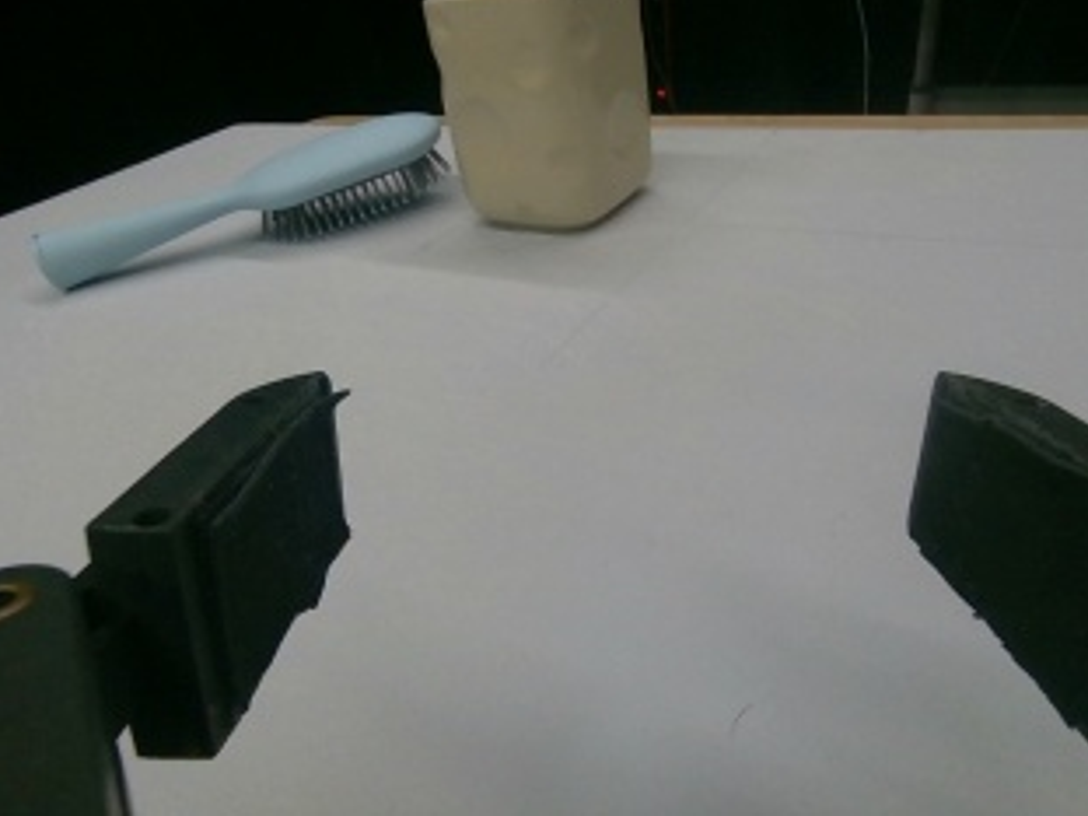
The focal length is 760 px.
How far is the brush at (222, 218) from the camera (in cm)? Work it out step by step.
True size ≈ 21.1 cm
Edge pixels: (47, 277), (432, 149)
Apparent size = sqrt((432 - 47)^2 + (277 - 149)^2) = 406 px
Depth = focal length * true size / apparent size = 760 * 21.1 / 406 = 39.5 cm
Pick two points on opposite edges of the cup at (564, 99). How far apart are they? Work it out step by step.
True size ≈ 9.6 cm
Edge pixels: (445, 111), (647, 91)
Apparent size = sqrt((647 - 445)^2 + (111 - 91)^2) = 203 px
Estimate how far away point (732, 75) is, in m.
1.65
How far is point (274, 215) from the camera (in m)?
0.43
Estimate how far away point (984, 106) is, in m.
1.49
